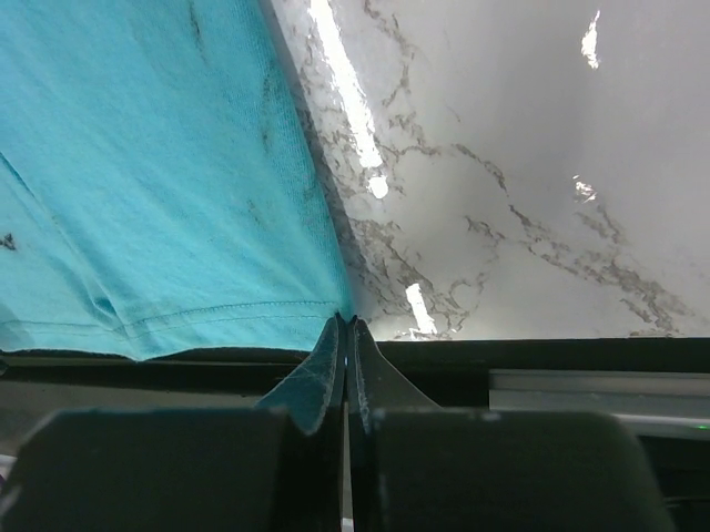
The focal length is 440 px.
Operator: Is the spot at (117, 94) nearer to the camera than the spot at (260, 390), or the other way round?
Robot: the spot at (117, 94)
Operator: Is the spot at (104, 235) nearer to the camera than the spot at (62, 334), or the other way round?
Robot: the spot at (104, 235)
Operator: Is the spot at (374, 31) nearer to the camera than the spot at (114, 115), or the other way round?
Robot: the spot at (374, 31)
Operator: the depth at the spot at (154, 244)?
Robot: roughly 15.7 centimeters
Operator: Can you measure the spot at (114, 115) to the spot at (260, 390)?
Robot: roughly 13.8 centimeters
